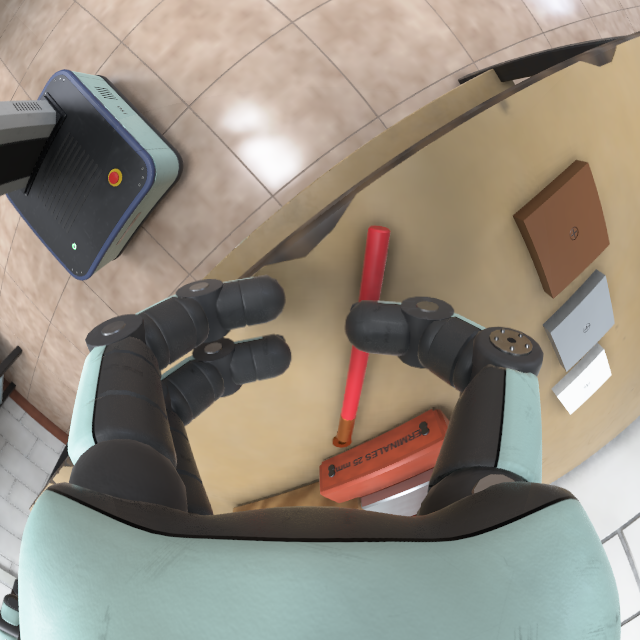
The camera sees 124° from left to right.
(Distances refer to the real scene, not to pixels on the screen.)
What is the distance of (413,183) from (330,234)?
2.13 inches

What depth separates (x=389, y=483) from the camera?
0.234 metres

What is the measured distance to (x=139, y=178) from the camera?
58.7 cm

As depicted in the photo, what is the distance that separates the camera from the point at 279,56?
0.633 meters

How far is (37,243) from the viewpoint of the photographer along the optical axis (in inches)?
34.26

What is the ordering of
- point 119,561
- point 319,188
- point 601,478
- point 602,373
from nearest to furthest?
point 119,561, point 602,373, point 601,478, point 319,188

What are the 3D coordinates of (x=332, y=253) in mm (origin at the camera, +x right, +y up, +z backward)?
(7, 37, -164)

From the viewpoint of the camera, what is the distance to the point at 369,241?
0.495ft

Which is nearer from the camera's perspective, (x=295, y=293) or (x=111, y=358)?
(x=111, y=358)

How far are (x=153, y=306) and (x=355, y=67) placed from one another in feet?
3.130

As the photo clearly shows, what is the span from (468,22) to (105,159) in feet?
3.908

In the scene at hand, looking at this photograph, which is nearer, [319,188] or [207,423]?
[207,423]

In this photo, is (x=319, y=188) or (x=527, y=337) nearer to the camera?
(x=527, y=337)

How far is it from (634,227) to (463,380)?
0.254 metres

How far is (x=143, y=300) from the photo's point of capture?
1057 millimetres

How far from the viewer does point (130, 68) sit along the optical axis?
584mm

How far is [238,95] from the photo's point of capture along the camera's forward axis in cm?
69.6

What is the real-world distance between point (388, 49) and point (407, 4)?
0.675 feet

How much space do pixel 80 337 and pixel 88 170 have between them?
0.961 metres

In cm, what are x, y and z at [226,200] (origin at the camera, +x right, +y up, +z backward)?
(-30.4, 38.8, -87.8)

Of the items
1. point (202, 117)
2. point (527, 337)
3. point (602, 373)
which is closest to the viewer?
point (527, 337)

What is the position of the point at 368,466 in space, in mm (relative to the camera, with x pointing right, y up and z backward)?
(42, -127, -233)

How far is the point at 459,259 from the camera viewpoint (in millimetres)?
167
